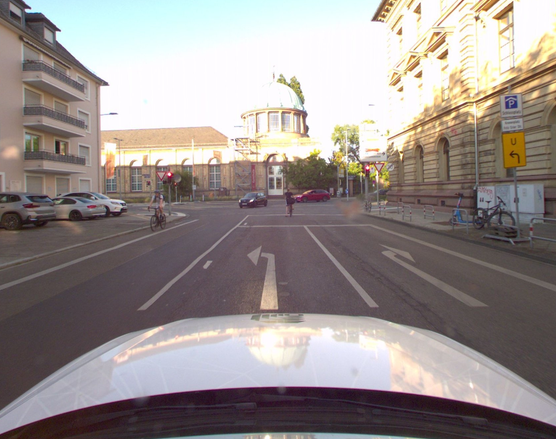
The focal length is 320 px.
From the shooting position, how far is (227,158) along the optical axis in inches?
2250

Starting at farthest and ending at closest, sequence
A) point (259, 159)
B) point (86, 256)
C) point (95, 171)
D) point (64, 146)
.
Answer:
1. point (259, 159)
2. point (95, 171)
3. point (64, 146)
4. point (86, 256)

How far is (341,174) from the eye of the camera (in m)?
51.7

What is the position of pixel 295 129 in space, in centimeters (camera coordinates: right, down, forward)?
(326, -1691, 5987)

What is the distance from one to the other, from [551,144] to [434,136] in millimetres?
7925

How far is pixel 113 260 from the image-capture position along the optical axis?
25.3 ft

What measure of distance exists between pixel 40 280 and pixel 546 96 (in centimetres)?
1646

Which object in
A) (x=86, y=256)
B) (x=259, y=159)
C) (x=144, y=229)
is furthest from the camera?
(x=259, y=159)

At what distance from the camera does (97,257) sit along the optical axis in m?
8.31

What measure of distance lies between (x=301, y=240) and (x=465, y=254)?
14.5ft

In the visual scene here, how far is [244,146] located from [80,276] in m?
51.1

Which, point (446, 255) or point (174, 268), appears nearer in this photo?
point (174, 268)

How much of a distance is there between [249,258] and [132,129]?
67232mm

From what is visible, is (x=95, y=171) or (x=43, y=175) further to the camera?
(x=95, y=171)

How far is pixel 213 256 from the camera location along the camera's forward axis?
779cm

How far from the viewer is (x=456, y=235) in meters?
10.3

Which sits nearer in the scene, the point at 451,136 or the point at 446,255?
the point at 446,255

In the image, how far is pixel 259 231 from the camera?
12397 mm

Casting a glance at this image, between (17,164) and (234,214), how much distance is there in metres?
13.3

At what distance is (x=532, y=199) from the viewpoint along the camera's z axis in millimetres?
11985

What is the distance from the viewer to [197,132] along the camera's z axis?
6223cm

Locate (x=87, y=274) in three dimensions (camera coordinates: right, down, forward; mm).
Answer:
(-3831, 1068, 6504)

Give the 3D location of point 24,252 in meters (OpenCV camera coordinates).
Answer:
(-7.05, 0.89, 8.93)
